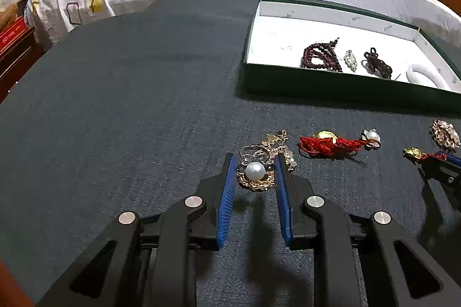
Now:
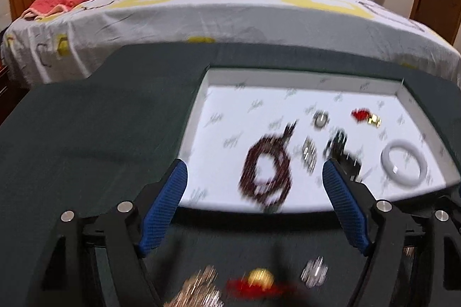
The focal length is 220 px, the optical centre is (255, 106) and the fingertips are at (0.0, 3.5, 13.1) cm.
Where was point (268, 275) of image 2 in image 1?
[334, 136]
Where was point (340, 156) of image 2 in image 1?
[375, 63]
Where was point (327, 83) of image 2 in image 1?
[357, 21]
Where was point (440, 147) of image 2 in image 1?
[453, 78]
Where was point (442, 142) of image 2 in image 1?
[455, 74]
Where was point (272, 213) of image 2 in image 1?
[336, 74]
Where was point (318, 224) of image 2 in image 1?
[367, 105]
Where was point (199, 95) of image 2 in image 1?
[256, 16]
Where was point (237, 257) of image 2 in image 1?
[305, 122]
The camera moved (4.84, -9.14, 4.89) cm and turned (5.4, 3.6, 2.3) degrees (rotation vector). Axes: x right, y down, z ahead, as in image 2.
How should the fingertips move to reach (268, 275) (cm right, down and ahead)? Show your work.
Match in image 1: (334, 136)
Lens distortion: too large to triangulate
Depth ≈ 13.4 cm
Right of the camera ≈ 1.0 cm
Down from the camera ≈ 13.3 cm
From the fingertips = (right, down, depth) − fingertips = (1.0, 13.3, 13.4) − (0.0, 3.5, 13.1) = (1.0, 9.8, 0.3) cm
Between the fingers? no
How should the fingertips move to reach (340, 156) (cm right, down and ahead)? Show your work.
Match in image 1: (375, 63)
Lens distortion: too large to triangulate
Depth ≈ 21.8 cm
Right of the camera ≈ 9.0 cm
Down from the camera ≈ 5.3 cm
From the fingertips = (right, down, depth) − fingertips = (9.0, 5.3, 21.8) − (0.0, 3.5, 13.1) = (9.0, 1.8, 8.7) cm
Between the fingers? no
